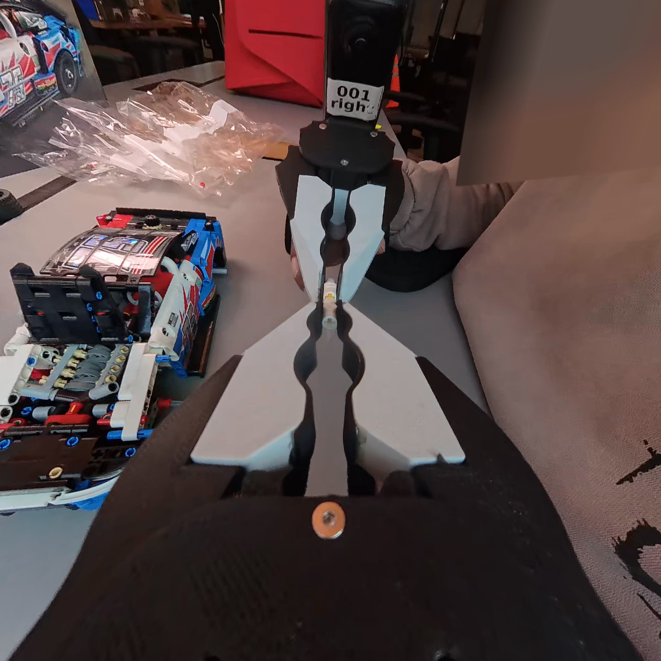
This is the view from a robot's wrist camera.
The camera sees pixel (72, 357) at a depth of 190 millimetres.
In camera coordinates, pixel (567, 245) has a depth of 206 millimetres.
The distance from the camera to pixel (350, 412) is 76 millimetres.
